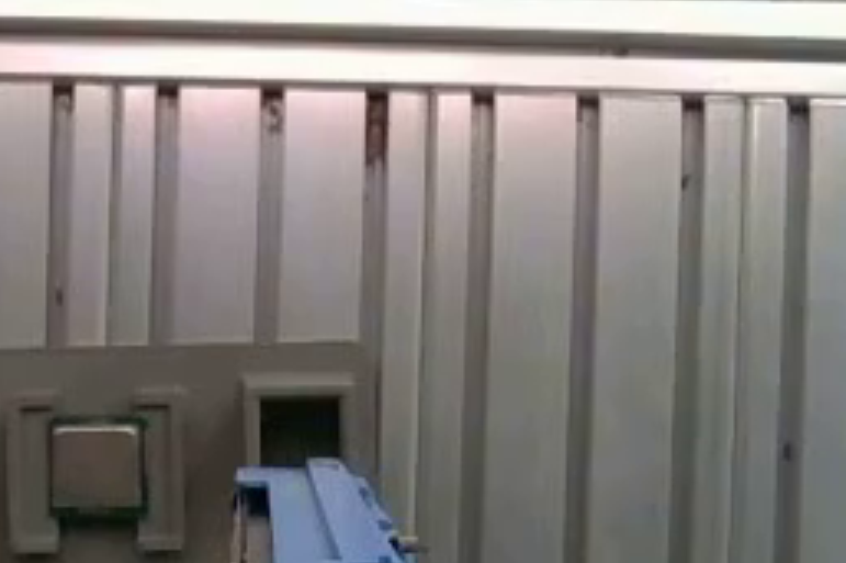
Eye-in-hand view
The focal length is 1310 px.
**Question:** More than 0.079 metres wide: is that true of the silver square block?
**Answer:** no

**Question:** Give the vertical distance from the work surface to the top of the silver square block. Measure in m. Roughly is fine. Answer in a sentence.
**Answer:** The top of the silver square block is 0.02 metres above the work surface.

